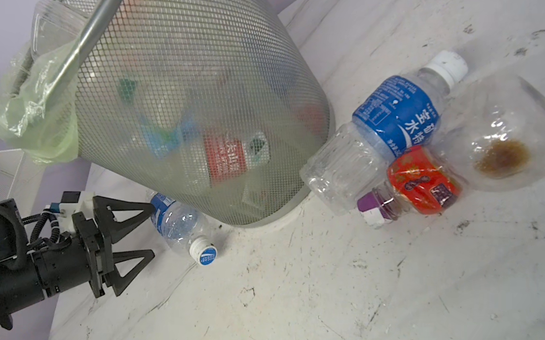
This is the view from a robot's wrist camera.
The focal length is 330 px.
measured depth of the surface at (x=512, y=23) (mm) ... 362
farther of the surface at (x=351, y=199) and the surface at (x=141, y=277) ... surface at (x=141, y=277)
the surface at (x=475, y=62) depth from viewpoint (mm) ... 365
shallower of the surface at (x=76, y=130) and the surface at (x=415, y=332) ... surface at (x=76, y=130)
